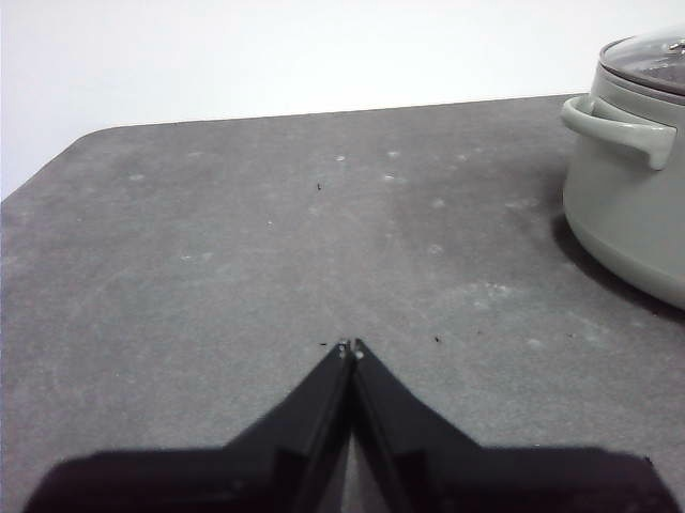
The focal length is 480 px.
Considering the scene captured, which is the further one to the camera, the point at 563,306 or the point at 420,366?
the point at 563,306

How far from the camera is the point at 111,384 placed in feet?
0.949

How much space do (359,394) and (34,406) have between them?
0.841 feet

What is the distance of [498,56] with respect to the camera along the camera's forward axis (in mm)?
734

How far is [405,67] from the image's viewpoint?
73.0cm

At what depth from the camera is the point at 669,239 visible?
28.5 cm

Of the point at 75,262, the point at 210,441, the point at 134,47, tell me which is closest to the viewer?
the point at 210,441

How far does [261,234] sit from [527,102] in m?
0.500

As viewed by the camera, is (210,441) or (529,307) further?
(529,307)

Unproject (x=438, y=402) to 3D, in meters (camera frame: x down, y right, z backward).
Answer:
(0.080, 0.048, -0.266)

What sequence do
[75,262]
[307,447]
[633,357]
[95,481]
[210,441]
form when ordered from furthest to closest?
[75,262], [633,357], [210,441], [307,447], [95,481]

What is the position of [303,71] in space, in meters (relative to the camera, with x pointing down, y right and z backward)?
(-0.274, -0.069, -0.716)

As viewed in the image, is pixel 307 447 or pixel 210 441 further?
pixel 210 441

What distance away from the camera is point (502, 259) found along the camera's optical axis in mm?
381

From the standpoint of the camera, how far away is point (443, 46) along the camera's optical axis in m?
0.719

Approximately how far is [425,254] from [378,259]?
0.038 meters

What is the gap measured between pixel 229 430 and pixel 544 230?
29.9 centimetres

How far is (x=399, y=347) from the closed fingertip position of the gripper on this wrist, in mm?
175

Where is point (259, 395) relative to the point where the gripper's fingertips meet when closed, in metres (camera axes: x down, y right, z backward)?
(0.052, -0.051, -0.143)

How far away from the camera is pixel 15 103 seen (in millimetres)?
691

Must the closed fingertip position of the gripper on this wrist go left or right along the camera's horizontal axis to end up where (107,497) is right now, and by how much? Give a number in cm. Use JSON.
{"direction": "left", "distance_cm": 2.6}

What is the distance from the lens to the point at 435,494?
5.2 cm

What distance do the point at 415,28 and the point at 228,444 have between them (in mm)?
641

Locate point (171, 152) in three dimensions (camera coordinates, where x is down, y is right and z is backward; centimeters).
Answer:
(-13.6, -23.1, -63.1)

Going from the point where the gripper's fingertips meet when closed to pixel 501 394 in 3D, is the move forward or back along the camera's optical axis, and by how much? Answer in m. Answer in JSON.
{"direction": "forward", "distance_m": 0.136}

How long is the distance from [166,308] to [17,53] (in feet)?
1.795

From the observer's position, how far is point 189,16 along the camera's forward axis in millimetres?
663
